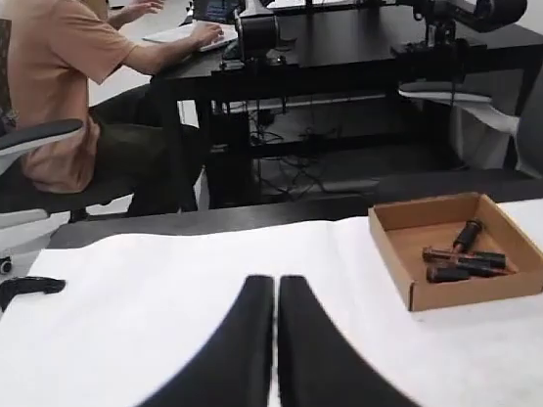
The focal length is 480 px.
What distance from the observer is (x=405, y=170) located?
7.372 ft

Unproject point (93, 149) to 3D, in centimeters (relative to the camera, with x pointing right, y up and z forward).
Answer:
(-56.0, 17.1, 151.8)

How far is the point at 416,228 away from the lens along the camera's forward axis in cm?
64.8

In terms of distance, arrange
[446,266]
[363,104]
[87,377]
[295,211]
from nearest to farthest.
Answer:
[87,377], [446,266], [295,211], [363,104]

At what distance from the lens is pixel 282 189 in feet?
7.21

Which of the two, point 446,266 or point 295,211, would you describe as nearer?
point 446,266

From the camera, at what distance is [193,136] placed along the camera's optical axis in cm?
162.0

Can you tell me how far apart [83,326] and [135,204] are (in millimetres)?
1231

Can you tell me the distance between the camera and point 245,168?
1.90 metres

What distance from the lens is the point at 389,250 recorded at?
1.838 feet

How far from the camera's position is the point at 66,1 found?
4.215ft

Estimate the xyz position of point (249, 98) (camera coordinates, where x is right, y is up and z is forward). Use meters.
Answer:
(-0.064, 0.311, 1.413)

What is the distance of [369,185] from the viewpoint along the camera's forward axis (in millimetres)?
2169

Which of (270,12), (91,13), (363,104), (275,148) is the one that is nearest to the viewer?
(270,12)

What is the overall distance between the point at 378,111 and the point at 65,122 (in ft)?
6.16

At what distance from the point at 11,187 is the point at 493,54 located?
1.49 meters

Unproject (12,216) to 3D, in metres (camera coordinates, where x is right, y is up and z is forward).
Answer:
(-0.801, -0.040, 1.509)

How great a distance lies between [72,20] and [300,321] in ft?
4.69

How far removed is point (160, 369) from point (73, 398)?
3.22 inches

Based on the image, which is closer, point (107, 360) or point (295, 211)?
point (107, 360)

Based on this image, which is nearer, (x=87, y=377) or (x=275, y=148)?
(x=87, y=377)

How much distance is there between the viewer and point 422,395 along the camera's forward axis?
17.28 inches

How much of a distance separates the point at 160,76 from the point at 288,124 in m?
1.44
